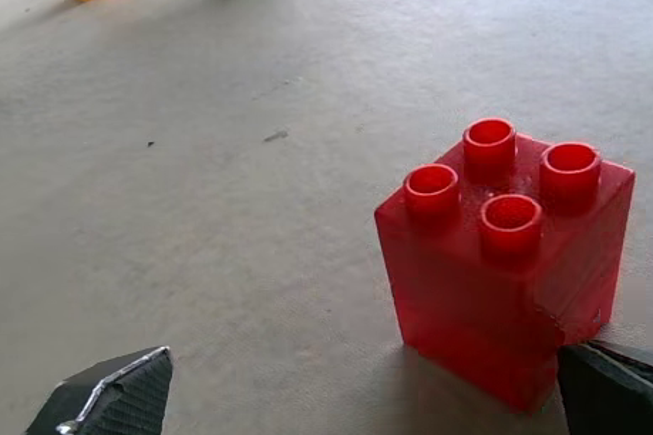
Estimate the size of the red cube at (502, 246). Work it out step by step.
Actual size ≈ 4.7 cm
Edges: (438, 361), (560, 145)
Size in the image = √((560 - 438)² + (361 - 145)²) = 248 px
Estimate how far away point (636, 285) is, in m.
0.117
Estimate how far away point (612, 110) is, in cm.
15.9
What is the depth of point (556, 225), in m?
0.089
